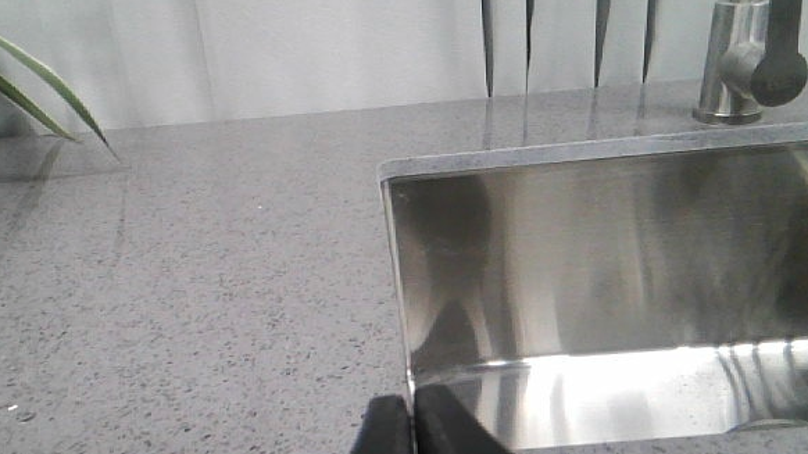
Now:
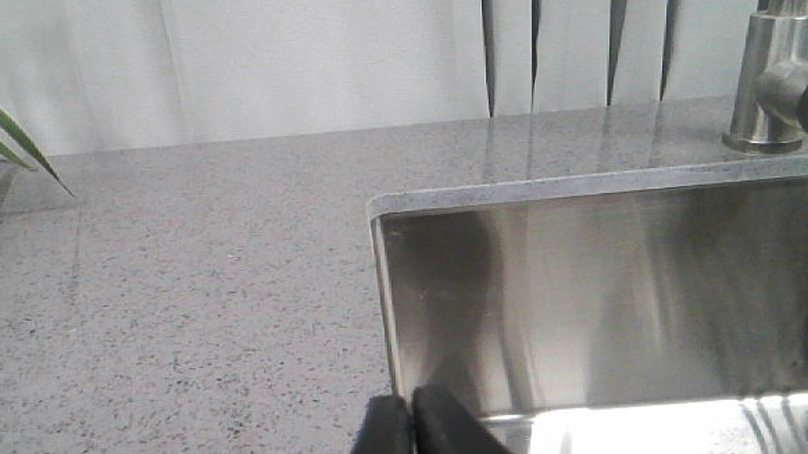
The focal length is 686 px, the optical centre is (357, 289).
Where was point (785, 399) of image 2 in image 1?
[754, 347]
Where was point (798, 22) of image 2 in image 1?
[756, 8]
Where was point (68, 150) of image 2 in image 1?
[109, 126]
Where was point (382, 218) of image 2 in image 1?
[390, 181]
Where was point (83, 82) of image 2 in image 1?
[123, 65]
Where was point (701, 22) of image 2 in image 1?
[680, 12]
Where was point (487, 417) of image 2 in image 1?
[486, 362]
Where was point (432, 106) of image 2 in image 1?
[436, 87]
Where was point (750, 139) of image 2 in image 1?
[715, 112]
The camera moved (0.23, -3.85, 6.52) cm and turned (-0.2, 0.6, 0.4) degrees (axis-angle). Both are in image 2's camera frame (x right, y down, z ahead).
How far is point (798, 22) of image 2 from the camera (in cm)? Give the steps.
In image 1: (756, 8)
Lens distortion: small
Corrected for the turn = (756, 8) rotated by (0.2, -0.6, -0.4) degrees = (745, 4)
Disparity in x = 745 - 798 = -53 px
Pixels from centre = 745 - 357 = 388 px
Depth = (focal length × move right - pixels from centre × move ahead) / disparity = (686 × 0.23 - 388 × 6.52) / (-53) = (157.78 - 2529.76) / (-53) = -2371.98 / (-53) = 44.8 cm
